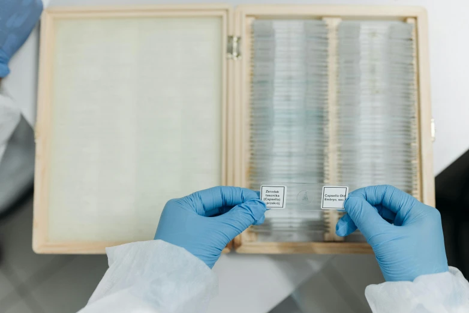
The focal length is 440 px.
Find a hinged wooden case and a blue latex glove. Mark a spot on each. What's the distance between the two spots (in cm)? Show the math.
Hinged wooden case: at (177, 116), depth ≈ 54.5 cm
Blue latex glove: at (400, 237), depth ≈ 45.5 cm
Difference across the image ≈ 27.8 cm
Depth difference = 54.5 - 45.5 = 9.0 cm
Straight-line distance = sqrt(difference across the image^2 + depth difference^2) = sqrt(27.8^2 + 9.0^2) = 29.2 cm
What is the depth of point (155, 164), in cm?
54.3
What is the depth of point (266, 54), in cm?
53.9
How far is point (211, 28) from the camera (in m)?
0.548
